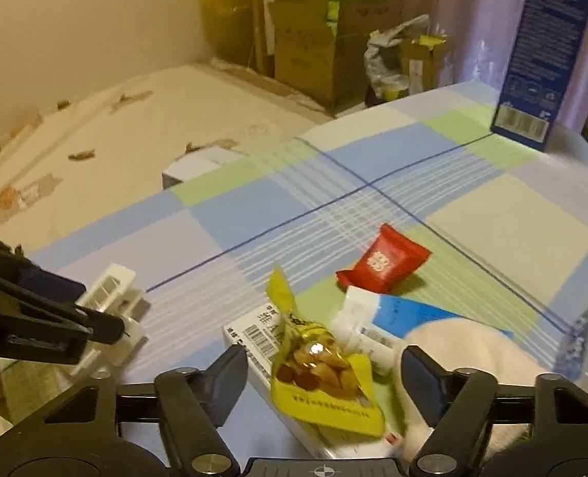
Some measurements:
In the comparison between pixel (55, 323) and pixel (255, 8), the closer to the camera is pixel (55, 323).
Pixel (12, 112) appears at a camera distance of 1128 mm.
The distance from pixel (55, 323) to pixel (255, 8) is 1368 mm.
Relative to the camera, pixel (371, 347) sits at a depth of 205 mm.
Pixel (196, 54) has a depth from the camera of 1502 mm.
